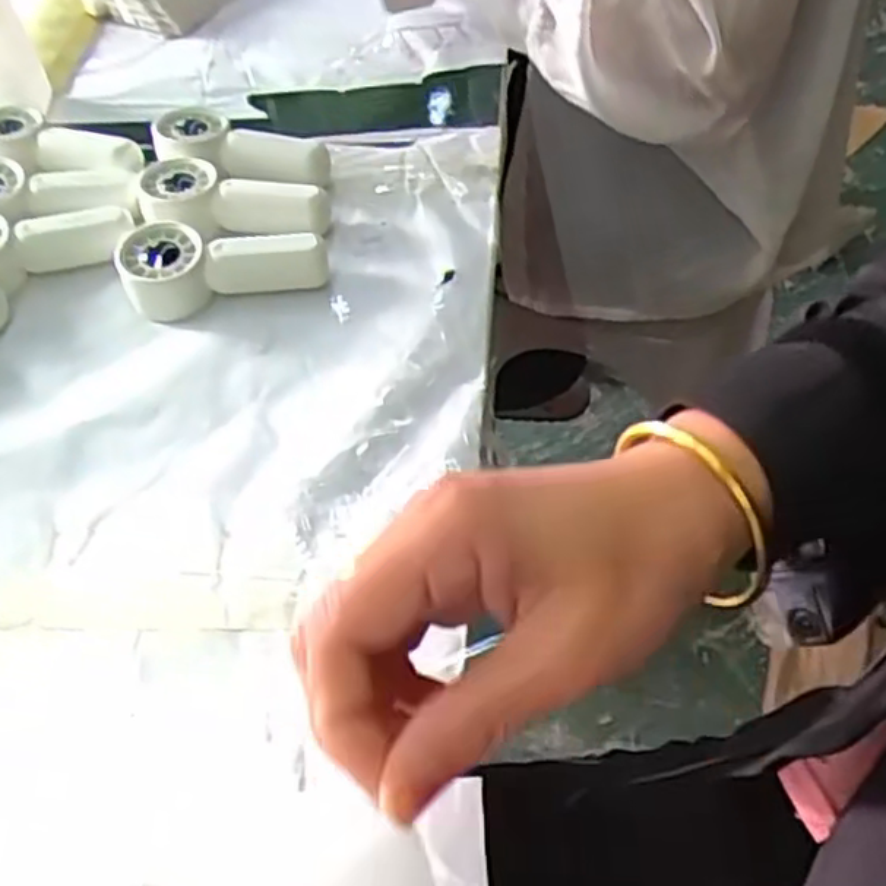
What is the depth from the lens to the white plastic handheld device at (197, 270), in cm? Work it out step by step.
Edges: (121, 284), (320, 237)
True size across the view ≈ 11.3 cm
Size in the image = √((320 - 121)² + (284 - 237)²) = 204 px
Focal length ≈ 940 px
Depth = focal length × true size / size in the image = 940 × 11.3 / 204 = 52.1 cm
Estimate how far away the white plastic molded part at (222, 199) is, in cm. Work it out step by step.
Edges: (136, 183), (329, 226)
True size across the view ≈ 11.7 cm
Size in the image = √((329 - 136)² + (226 - 183)²) = 198 px
Depth = focal length × true size / size in the image = 940 × 11.7 / 198 = 55.5 cm
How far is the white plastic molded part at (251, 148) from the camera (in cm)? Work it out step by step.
Edges: (150, 127), (330, 172)
True size across the view ≈ 11.6 cm
Size in the image = √((330 - 150)² + (172 - 127)²) = 186 px
Depth = focal length × true size / size in the image = 940 × 11.6 / 186 = 58.6 cm
